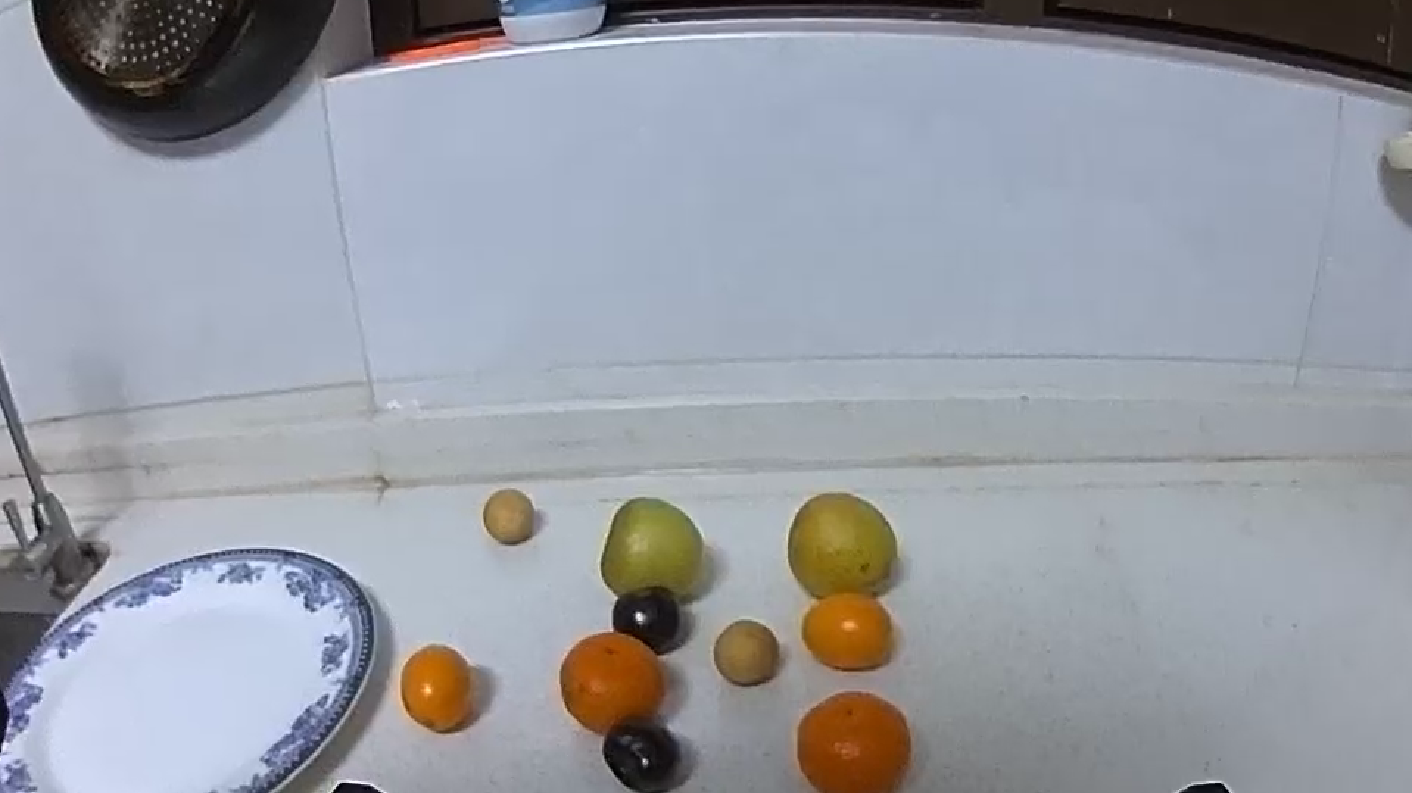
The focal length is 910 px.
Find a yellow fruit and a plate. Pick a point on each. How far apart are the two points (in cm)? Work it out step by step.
Yellow fruit: pixel (844, 546), depth ≈ 39.4 cm
Plate: pixel (190, 686), depth ≈ 35.5 cm
Difference in the image plane ≈ 31.1 cm
Depth difference = 39.4 - 35.5 = 3.9 cm
Straight-line distance = √(difference in the image plane² + depth difference²) = √(31.1² + 3.9²) = 31.3 cm
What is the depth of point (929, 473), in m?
0.521
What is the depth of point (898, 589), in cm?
42.7
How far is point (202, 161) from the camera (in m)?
0.422
